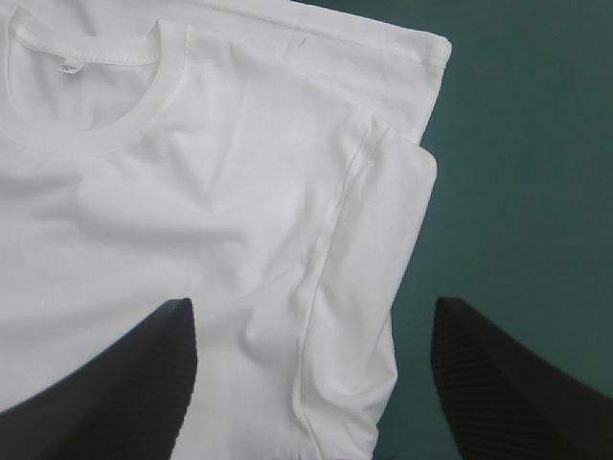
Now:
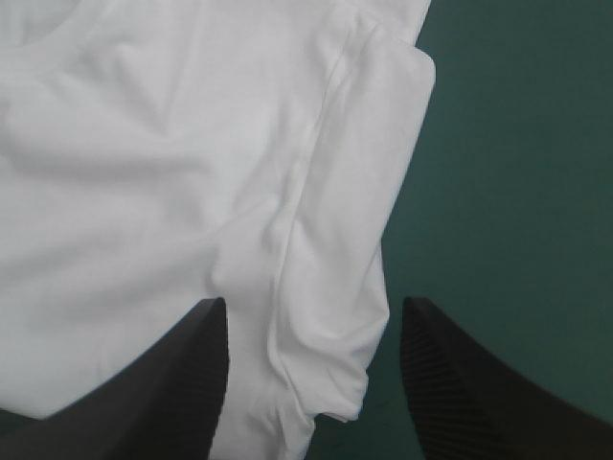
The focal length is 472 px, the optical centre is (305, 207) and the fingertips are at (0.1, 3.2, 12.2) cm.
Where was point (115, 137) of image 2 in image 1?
[166, 209]
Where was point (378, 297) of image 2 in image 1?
[388, 359]
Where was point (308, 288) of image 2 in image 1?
[328, 349]
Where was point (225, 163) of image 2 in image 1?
[258, 236]
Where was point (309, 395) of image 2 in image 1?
[328, 444]
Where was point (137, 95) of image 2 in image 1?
[187, 174]
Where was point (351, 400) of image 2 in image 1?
[364, 450]
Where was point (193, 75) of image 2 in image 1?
[235, 160]
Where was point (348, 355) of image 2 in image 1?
[361, 410]
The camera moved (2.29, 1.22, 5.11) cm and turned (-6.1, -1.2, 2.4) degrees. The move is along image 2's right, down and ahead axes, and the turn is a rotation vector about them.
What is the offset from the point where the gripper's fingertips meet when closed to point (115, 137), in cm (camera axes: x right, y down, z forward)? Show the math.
Same point in image 1: (166, 209)
Lens distortion: small
Corrected for the turn = (166, 209) rotated by (6.1, 1.2, -2.4) degrees = (175, 164)
Disparity in x = 175 - 115 = 60 px
Pixels from centre = 175 - 305 = -130 px
Depth = (focal length × move right - pixels from centre × move ahead) / disparity = (472 × 2.29 - (-130) × 5.11) / 60 = (1080.88 - (-664.3)) / 60 = 1745.18 / 60 = 29.1 cm
Right of the camera = (x - centre x) × depth / focal length = (115 - 305) × 29.1 / 472 = -11.7 cm
Down from the camera = (y - centre y) × depth / focal length = (137 - 207) × 29.1 / 472 = -4.3 cm
From the fingertips = (right, down, depth) - fingertips = (-11.7, -4.3, 29.1) - (0.1, 3.2, 12.2) = (-11.8, -7.5, 16.9) cm
Between the fingers? no
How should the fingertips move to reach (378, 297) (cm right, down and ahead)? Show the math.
Same point in image 1: (388, 359)
Lens distortion: small
Corrected for the turn = (388, 359) rotated by (6.1, 1.2, -2.4) degrees = (401, 302)
Disparity in x = 401 - 378 = 23 px
Pixels from centre = 401 - 305 = 96 px
Depth = (focal length × move right - pixels from centre × move ahead) / disparity = (472 × 2.29 - 96 × 5.11) / 23 = (1080.88 - 490.56) / 23 = 590.32 / 23 = 25.7 cm
Right of the camera = (x - centre x) × depth / focal length = (378 - 305) × 25.7 / 472 = 4.0 cm
Down from the camera = (y - centre y) × depth / focal length = (297 - 207) × 25.7 / 472 = 4.9 cm
From the fingertips = (right, down, depth) - fingertips = (4.0, 4.9, 25.7) - (0.1, 3.2, 12.2) = (3.9, 1.7, 13.5) cm
Between the fingers? no
